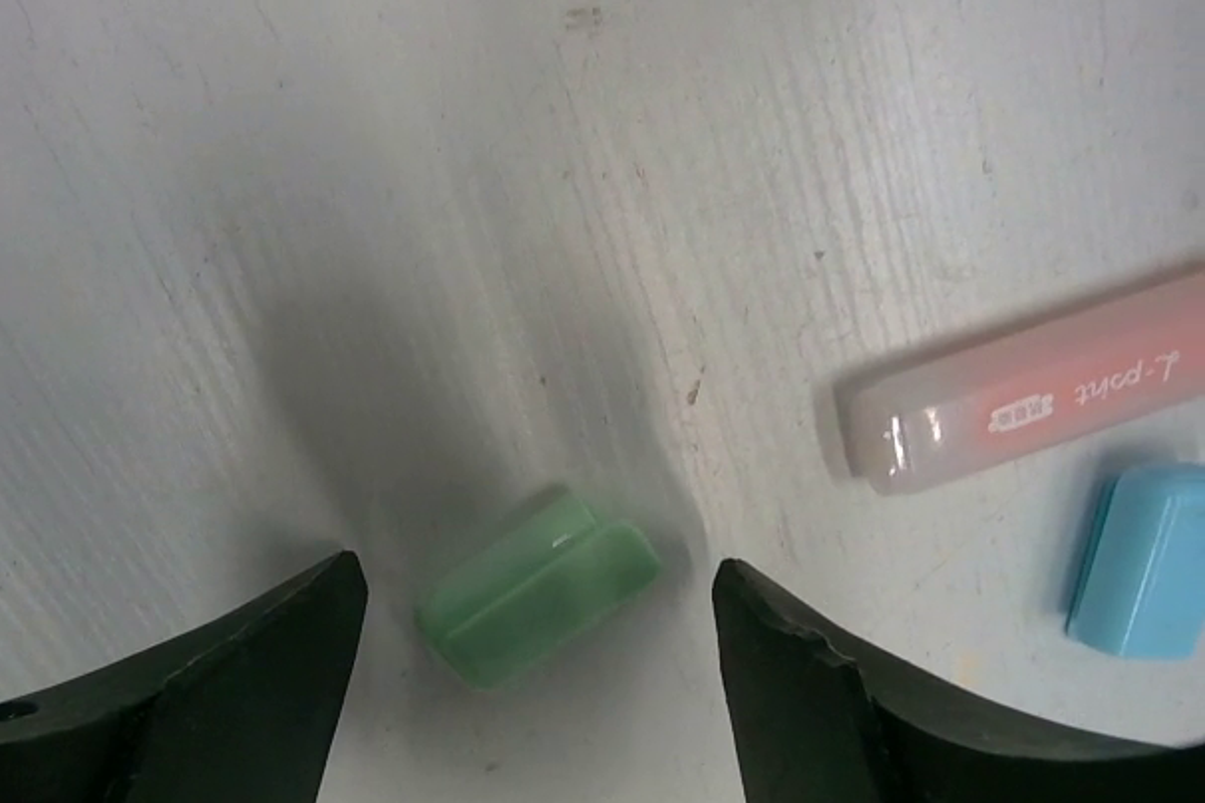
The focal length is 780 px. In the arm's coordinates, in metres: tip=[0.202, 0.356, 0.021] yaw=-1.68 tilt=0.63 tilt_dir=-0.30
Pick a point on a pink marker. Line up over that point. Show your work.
Pink marker: at (995, 402)
Going straight down, the gripper lands at: (536, 575)
Offset right in the image ≈ 0.084 m
Offset up in the image ≈ 0.034 m
Image right, in the arm's axes = (cos(yaw), sin(yaw)) = (cos(-1.68), sin(-1.68)) = (-0.109, -0.994)
Image up, in the arm's axes = (-sin(yaw), cos(yaw)) = (0.994, -0.109)
Move = offset right × image right + offset up × image up = 0.084 × (-0.109, -0.994) + 0.034 × (0.994, -0.109) = (0.025, -0.087) m
Goal = tip + move = (0.202, 0.356) + (0.025, -0.087) = (0.227, 0.269) m
Distance to move = √(0.025² + (-0.087)²) = 0.091 m
Lined up before the move (within 0.02 m)? 0.091 ≥ 0.02, so no
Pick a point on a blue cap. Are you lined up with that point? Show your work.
Blue cap: at (1140, 591)
Going straight down, the gripper lands at: (536, 575)
Offset right in the image ≈ 0.121 m
Offset up in the image ≈ -0.005 m
Image right, in the arm's axes = (cos(yaw), sin(yaw)) = (cos(-1.68), sin(-1.68)) = (-0.109, -0.994)
Image up, in the arm's axes = (-sin(yaw), cos(yaw)) = (0.994, -0.109)
Move = offset right × image right + offset up × image up = 0.121 × (-0.109, -0.994) + (-0.005) × (0.994, -0.109) = (-0.018, -0.120) m
Goal = tip + move = (0.202, 0.356) + (-0.018, -0.120) = (0.184, 0.236) m
Distance to move = √((-0.018)² + (-0.120)²) = 0.121 m
Lined up (within 0.02 m)? 0.121 ≥ 0.02, so no
